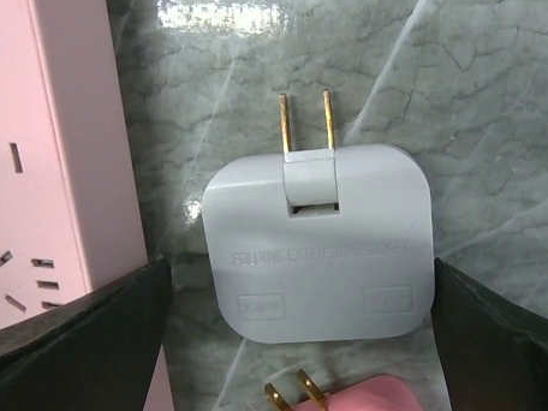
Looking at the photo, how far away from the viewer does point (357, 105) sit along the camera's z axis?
13.8cm

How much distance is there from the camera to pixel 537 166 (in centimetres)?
13.3

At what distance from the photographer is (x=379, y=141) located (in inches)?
5.49

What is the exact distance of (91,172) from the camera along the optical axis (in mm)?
129

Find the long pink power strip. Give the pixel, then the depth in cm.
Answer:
(35, 135), 12.1 cm

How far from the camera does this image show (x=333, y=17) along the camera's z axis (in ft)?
0.44

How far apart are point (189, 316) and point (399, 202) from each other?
85 millimetres

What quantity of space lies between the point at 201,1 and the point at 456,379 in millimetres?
125

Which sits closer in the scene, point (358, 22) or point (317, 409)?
point (358, 22)

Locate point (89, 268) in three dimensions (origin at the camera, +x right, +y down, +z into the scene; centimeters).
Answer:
(-4.8, 1.7, 12.8)

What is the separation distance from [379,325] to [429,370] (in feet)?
0.12

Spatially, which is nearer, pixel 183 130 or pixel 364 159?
pixel 364 159

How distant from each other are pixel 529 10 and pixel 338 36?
0.172 feet

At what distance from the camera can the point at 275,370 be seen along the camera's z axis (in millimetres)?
166

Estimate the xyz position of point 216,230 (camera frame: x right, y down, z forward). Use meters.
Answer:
(-0.016, 0.007, 0.137)

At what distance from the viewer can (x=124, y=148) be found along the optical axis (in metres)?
0.14

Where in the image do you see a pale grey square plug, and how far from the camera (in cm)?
(317, 243), 13.2 cm

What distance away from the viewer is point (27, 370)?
0.269ft
